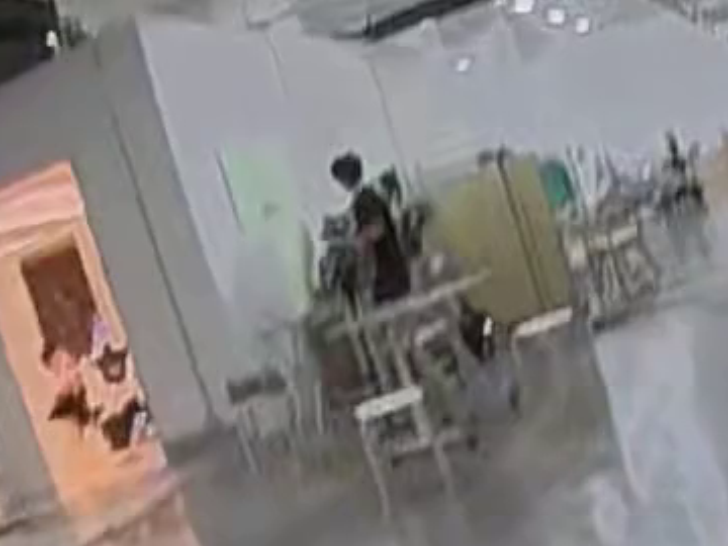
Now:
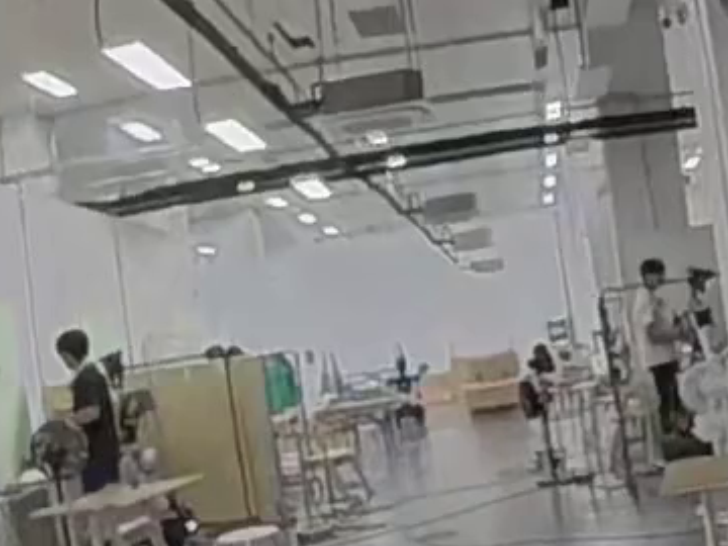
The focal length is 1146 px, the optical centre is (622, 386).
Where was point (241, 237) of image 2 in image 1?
[495, 45]
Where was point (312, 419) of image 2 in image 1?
[592, 211]
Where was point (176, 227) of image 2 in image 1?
[429, 44]
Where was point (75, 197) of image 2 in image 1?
[324, 31]
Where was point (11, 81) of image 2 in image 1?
out of view
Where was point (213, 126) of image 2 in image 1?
out of view
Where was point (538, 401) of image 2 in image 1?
out of view
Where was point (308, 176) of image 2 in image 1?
out of view
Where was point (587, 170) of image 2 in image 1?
out of view
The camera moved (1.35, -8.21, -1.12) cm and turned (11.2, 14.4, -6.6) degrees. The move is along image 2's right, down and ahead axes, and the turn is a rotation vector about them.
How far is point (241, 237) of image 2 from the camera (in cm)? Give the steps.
Match in image 1: (495, 45)
Lens distortion: too large to triangulate
Estimated depth ≈ 762.8 cm
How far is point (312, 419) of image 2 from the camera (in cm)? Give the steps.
Match in image 1: (592, 211)
Lens distortion: small
With the camera's turn undone = (592, 211) rotated by (-11.2, -14.4, 6.6) degrees = (305, 415)
Shift in x = 305 - 312 = -7 px, too small to triangulate
Estimated depth ≈ 738.8 cm
